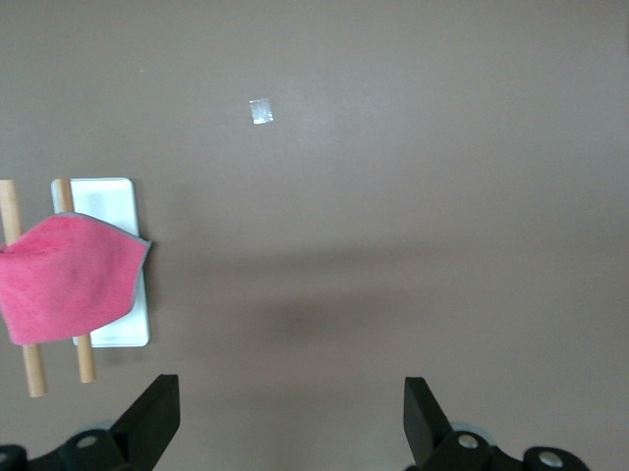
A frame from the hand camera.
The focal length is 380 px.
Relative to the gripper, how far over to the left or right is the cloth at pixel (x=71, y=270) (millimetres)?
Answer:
257 millimetres to the left.
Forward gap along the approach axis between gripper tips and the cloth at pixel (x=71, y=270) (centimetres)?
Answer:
24.6 centimetres.
